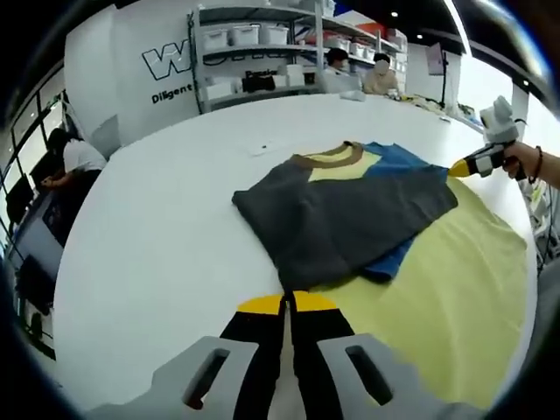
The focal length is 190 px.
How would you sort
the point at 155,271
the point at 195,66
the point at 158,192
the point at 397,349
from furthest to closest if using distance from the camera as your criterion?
the point at 195,66 → the point at 158,192 → the point at 155,271 → the point at 397,349

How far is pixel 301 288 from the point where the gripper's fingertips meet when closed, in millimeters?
18

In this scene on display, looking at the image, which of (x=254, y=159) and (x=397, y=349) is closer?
(x=397, y=349)

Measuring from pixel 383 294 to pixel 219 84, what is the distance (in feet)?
6.576

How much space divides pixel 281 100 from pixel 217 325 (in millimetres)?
916

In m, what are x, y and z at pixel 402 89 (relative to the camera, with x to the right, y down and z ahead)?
(2.895, -2.936, 3.114)

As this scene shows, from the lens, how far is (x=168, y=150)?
40.3cm

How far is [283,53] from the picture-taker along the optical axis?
2055 mm

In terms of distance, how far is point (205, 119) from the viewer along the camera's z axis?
0.614 metres

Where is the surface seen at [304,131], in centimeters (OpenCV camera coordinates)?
(4.8, -18.1, 40.0)

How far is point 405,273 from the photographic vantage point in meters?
0.131

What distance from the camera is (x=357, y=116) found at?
1.729ft

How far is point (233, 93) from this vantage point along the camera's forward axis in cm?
164.6

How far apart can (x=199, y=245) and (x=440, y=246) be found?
25.6 centimetres

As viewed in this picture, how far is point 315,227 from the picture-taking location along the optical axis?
0.173 meters

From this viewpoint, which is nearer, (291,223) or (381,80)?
(291,223)

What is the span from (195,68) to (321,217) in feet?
8.148

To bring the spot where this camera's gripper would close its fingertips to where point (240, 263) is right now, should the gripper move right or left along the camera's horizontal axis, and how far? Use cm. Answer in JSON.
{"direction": "left", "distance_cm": 3.6}

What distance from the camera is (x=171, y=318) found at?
0.114m

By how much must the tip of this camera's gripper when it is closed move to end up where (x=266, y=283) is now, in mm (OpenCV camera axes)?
(-12, 9, 17)

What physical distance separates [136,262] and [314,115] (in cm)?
56.8

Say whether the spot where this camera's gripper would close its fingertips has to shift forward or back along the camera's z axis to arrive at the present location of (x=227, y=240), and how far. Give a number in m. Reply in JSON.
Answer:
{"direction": "forward", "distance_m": 0.053}

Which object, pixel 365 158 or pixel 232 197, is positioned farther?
pixel 365 158

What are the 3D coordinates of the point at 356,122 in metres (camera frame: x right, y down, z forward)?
(0.212, -0.258, 0.471)

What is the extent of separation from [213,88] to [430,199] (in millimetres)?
1931

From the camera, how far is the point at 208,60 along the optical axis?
161.8cm

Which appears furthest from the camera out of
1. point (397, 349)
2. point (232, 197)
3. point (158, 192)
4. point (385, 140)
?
point (385, 140)
